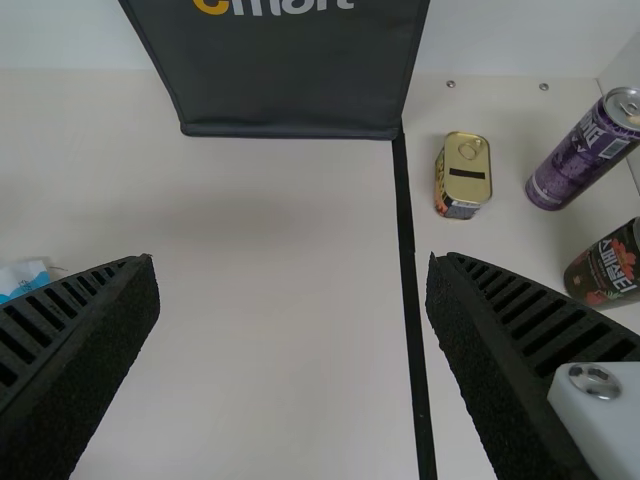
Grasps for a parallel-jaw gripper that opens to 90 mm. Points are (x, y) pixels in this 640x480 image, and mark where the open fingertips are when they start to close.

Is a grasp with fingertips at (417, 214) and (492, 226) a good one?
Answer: No

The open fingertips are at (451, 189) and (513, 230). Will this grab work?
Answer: No

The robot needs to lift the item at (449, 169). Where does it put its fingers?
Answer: [[423, 181], [494, 185]]

